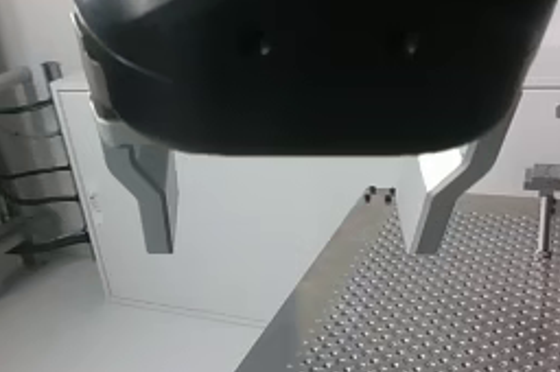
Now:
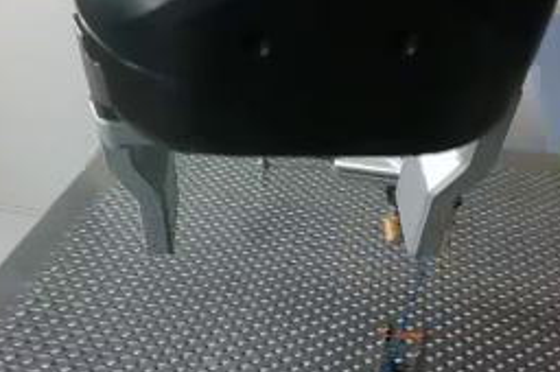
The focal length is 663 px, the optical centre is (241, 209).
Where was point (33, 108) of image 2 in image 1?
[234, 209]
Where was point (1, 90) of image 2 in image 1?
[202, 193]
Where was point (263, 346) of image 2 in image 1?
out of view
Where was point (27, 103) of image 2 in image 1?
[227, 205]
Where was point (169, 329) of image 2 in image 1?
out of view
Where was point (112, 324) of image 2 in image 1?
out of view
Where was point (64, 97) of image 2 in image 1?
[265, 196]
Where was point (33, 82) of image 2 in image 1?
[234, 182]
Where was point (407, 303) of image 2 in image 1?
out of view
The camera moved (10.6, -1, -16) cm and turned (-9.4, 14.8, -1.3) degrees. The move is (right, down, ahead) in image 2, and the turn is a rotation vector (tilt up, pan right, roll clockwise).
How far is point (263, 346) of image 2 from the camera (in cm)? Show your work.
Match in image 1: out of view, so can't triangulate
Estimated depth ≈ 68.8 cm
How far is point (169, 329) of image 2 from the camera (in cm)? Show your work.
Match in image 1: out of view, so can't triangulate
Estimated depth ≈ 70.7 cm
